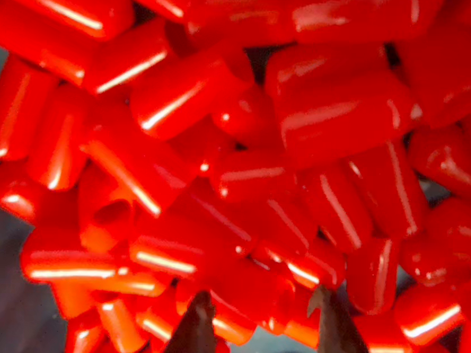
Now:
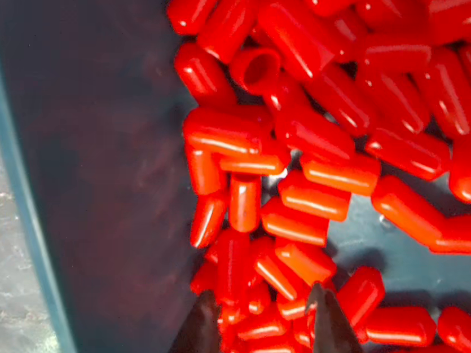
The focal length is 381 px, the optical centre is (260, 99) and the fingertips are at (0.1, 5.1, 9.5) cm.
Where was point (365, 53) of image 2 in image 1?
[220, 180]
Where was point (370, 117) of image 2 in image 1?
[250, 236]
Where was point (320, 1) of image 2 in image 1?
[158, 125]
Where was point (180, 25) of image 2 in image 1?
out of view
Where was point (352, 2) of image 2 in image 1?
[200, 118]
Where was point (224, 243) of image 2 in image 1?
out of view
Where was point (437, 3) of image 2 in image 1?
[299, 119]
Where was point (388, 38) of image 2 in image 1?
[248, 159]
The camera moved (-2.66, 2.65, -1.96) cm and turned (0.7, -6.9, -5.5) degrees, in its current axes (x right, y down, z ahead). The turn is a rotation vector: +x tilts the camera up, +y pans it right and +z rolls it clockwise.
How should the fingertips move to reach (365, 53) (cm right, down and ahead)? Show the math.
Match in image 1: (220, 180)
Lens distortion: small
Without the rotation = (220, 180) rotated by (-0.7, 6.9, 5.5) degrees = (258, 182)
Disparity in y = 182 − 53 = 129 px
Pixels from centre = 182 − 99 = 83 px
Depth = (focal length × move down − pixels from centre × move ahead) / disparity = (381 × 2.65 − 83 × (-1.96)) / 129 = (1009.65 − (-162.68)) / 129 = 1172.33 / 129 = 9.1 cm
Right of the camera = (x − centre x) × depth / focal length = (365 − 260) × 9.1 / 381 = 2.5 cm
Down from the camera = (y − centre y) × depth / focal length = (53 − 99) × 9.1 / 381 = -1.1 cm
Offset = (right, down, depth) − fingertips = (2.5, -1.1, 9.1) − (0.1, 5.1, 9.5) = (2.4, -6.2, -0.4) cm
Is that point where the fingertips would close? no
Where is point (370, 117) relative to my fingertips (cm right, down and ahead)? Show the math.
Match in image 1: (250, 236)
Lens distortion: small
Without the rotation = (250, 236) rotated by (-0.7, 6.9, 5.5) degrees = (283, 242)
Disparity in y = 242 − 117 = 125 px
Pixels from centre = 242 − 99 = 143 px
Depth = (focal length × move down − pixels from centre × move ahead) / disparity = (381 × 2.65 − 143 × (-1.96)) / 125 = (1009.65 − (-280.28)) / 125 = 1289.93 / 125 = 10.3 cm
Right of the camera = (x − centre x) × depth / focal length = (370 − 260) × 10.3 / 381 = 3.0 cm
Down from the camera = (y − centre y) × depth / focal length = (117 − 99) × 10.3 / 381 = 0.5 cm
Offset = (right, down, depth) − fingertips = (3.0, 0.5, 10.3) − (0.1, 5.1, 9.5) = (2.9, -4.6, 0.8) cm
Is that point where the fingertips would close? no
